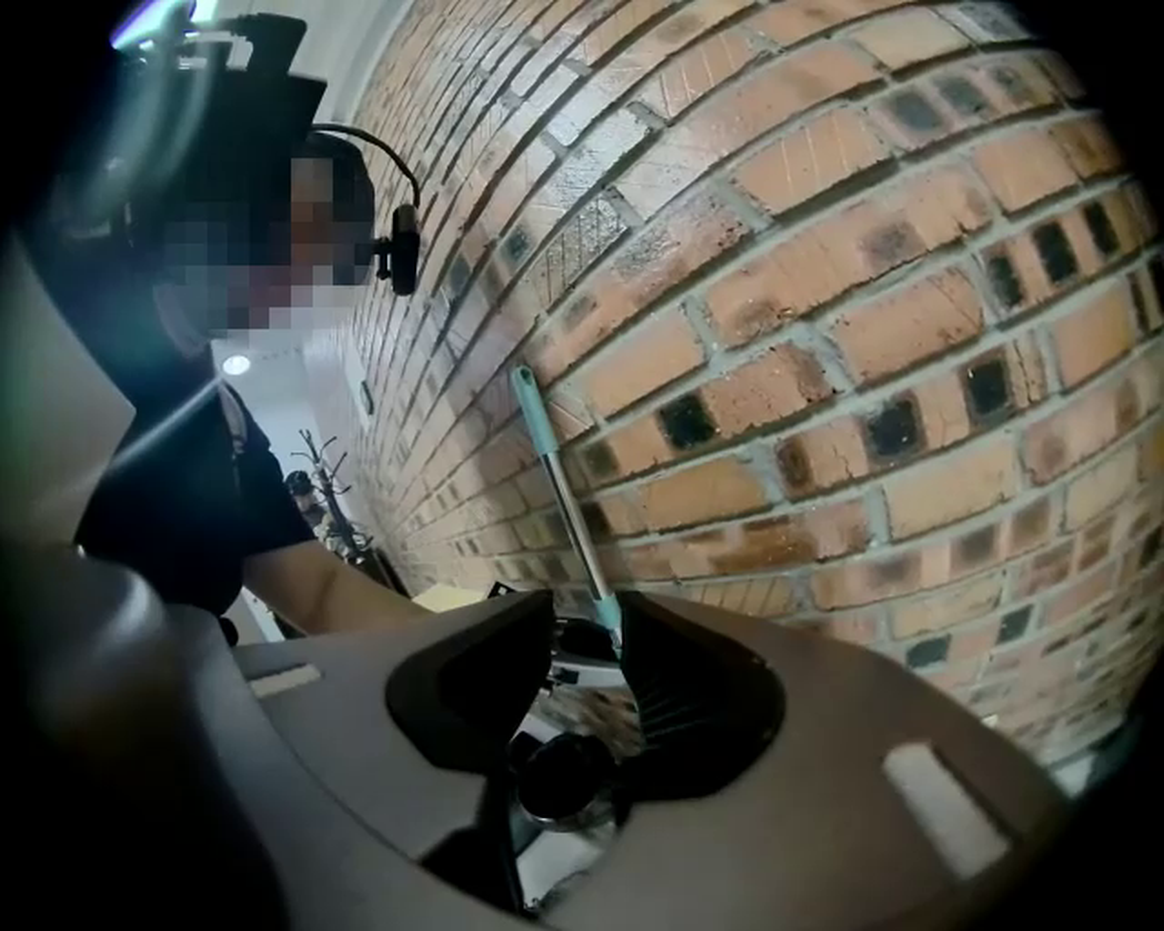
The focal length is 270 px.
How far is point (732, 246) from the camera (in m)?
0.146
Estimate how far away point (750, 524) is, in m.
0.206
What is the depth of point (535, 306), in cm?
25.8
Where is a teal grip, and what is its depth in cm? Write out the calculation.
Position in the image: (522, 379)
Edges: (518, 366), (549, 454)
Size in the image = √((549 - 518)² + (454 - 366)²) = 93 px
True size ≈ 10.2 cm
Depth = focal length × true size / size in the image = 270 × 10.2 / 93 = 29.6 cm
